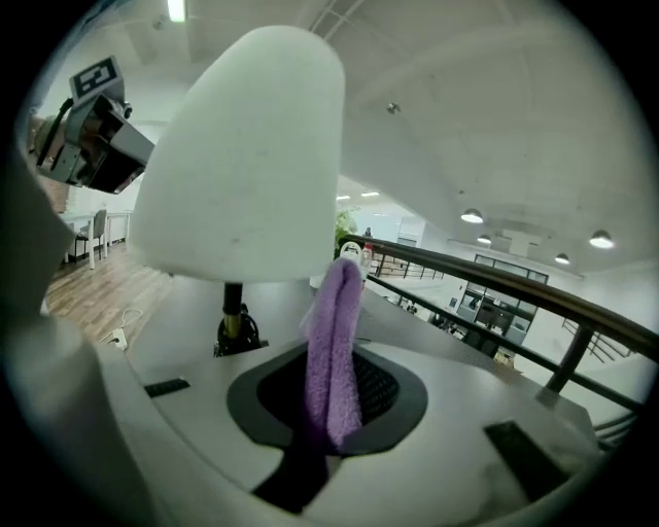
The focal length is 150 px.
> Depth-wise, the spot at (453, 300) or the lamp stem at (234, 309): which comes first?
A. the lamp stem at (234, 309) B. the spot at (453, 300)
A.
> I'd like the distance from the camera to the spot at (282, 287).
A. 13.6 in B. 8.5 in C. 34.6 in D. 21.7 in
D.
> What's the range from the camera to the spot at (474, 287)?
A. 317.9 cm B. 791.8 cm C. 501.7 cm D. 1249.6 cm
C.
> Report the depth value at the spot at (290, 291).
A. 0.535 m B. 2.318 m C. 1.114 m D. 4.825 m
A.
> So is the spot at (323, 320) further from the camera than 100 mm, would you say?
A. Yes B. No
B.
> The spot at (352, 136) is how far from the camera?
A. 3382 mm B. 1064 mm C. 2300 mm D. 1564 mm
C.
